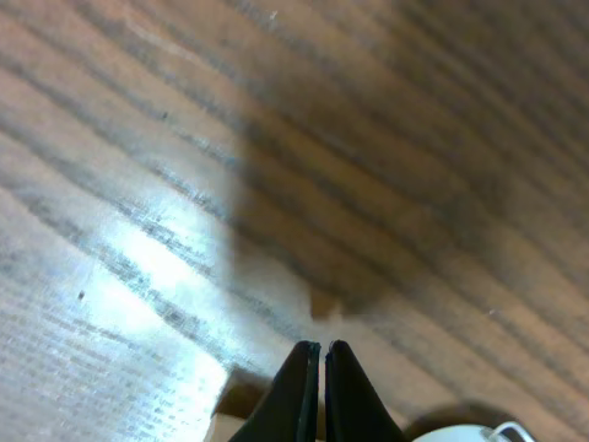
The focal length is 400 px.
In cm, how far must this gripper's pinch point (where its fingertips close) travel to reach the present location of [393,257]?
3.4

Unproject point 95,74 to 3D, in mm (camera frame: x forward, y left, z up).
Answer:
(90, 44, 33)

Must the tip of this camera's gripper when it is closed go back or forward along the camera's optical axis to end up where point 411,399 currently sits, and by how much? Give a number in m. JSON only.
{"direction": "forward", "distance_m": 0.020}

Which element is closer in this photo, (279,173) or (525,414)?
(279,173)

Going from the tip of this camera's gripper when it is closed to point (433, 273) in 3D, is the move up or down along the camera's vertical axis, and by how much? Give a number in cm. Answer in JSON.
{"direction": "up", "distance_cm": 2.0}

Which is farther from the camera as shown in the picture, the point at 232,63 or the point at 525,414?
the point at 525,414

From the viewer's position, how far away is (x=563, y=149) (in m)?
0.095

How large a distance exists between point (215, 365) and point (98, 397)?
3.4 cm

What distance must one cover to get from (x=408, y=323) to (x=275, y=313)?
36mm

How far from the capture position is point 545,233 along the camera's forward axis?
0.101 meters

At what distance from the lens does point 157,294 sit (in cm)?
10.5

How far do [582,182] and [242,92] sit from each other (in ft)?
0.289

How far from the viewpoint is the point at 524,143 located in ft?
0.312

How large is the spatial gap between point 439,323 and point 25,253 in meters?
0.109

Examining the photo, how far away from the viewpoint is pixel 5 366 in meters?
0.110

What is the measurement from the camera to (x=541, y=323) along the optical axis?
108 mm

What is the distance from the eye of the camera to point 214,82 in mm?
91

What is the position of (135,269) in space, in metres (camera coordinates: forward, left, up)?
(0.103, 0.040, -0.012)

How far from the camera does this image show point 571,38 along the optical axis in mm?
89

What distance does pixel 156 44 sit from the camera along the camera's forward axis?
0.291 feet

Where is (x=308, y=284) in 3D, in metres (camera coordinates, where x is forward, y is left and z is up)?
(0.104, -0.004, -0.017)

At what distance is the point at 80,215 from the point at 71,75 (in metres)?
0.032

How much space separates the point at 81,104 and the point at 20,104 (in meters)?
0.013

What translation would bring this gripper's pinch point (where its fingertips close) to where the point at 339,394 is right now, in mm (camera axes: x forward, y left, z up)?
(-26, -4, 4)
